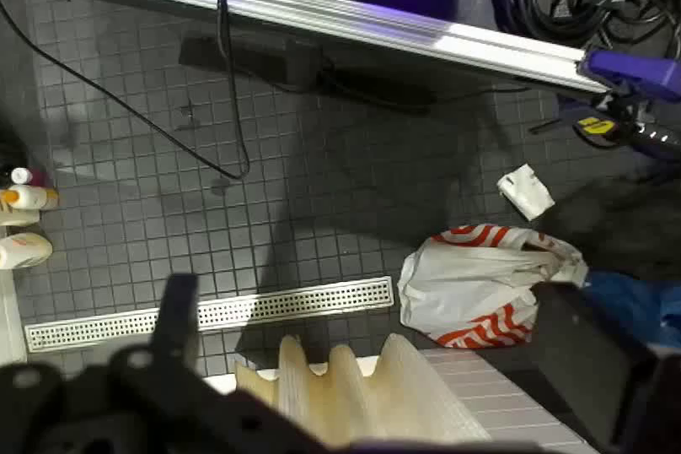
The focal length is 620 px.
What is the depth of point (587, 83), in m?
0.556
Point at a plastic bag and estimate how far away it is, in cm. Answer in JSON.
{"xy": [470, 273], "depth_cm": 139.2}
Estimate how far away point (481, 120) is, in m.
1.549
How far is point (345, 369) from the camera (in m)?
1.462
